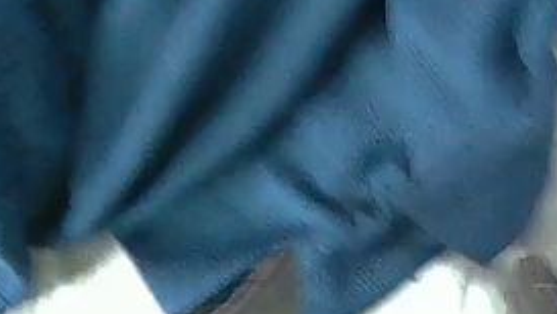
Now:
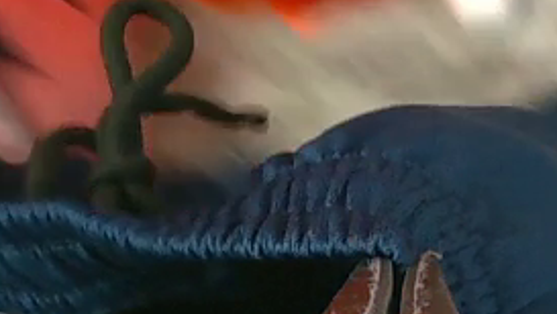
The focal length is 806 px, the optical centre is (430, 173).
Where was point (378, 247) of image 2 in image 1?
moved
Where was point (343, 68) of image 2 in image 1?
out of view
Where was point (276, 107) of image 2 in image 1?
out of view
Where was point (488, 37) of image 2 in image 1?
out of view
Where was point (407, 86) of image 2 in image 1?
out of view
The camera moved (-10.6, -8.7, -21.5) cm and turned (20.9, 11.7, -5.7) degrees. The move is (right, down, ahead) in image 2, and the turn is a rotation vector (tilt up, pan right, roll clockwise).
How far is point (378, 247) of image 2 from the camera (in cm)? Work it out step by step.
Same point in image 1: it moved, so can't triangulate
Depth ≈ 16.6 cm
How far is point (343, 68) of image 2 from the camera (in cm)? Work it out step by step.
Same point in image 1: out of view, so can't triangulate
Depth ≈ 44.1 cm
